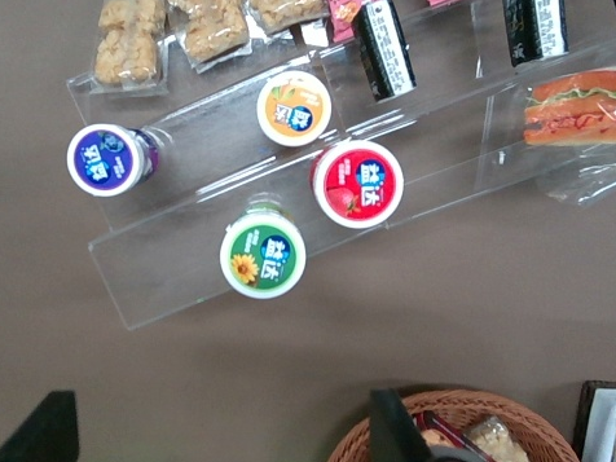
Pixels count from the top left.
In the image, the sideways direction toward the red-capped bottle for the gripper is right.
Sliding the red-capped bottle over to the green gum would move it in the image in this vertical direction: down.
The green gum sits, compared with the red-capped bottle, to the left in the photo.
